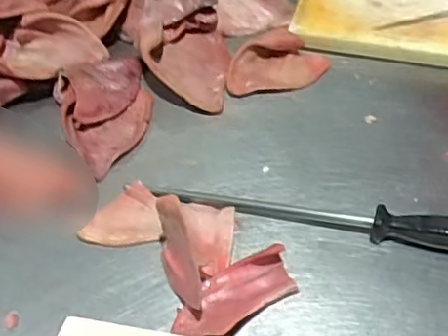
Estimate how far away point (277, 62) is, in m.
0.849
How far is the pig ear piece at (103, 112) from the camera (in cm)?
79.1
